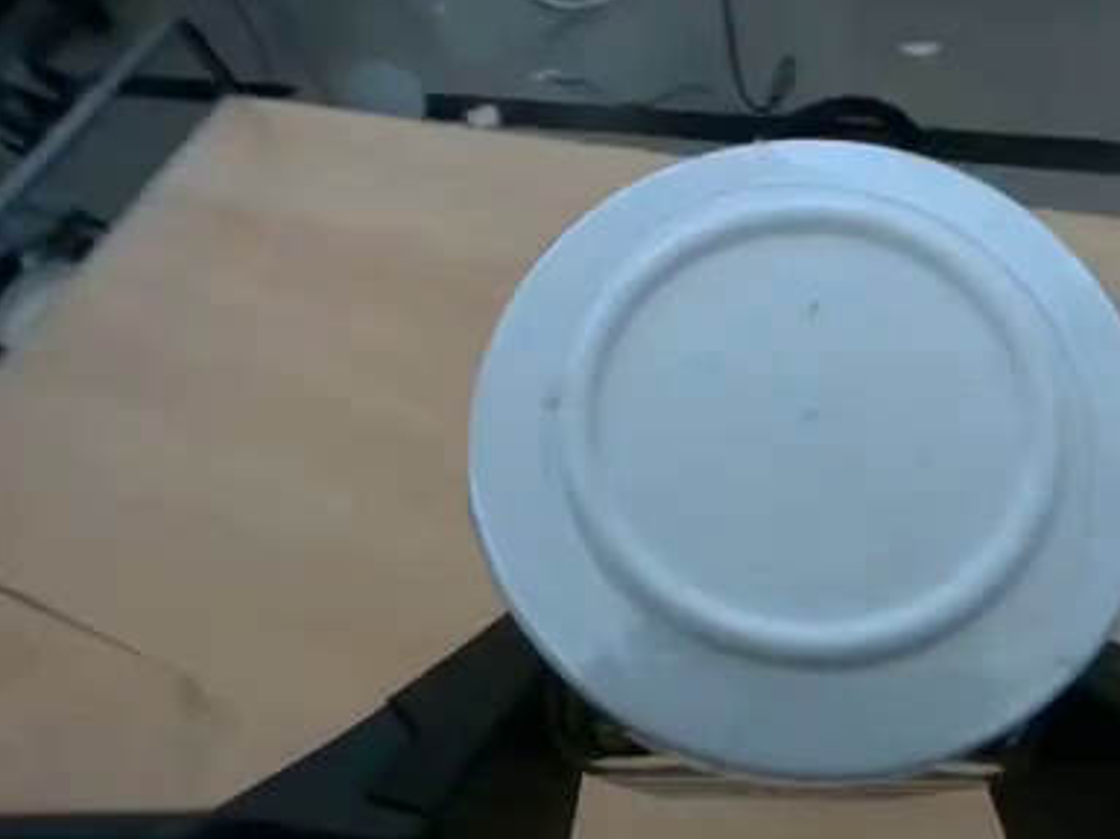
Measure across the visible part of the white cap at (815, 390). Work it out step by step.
Actual span ≈ 4.3 cm
Edges: (815, 141), (815, 779)
Apparent span = 779 − 141 = 638 px
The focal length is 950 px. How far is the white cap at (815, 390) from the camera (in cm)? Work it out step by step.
Distance = focal length × actual span ÷ apparent span = 950 × 4.3 ÷ 638 = 6.4 cm
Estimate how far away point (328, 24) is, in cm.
219.0
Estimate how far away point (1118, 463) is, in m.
0.06
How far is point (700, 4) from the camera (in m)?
1.89
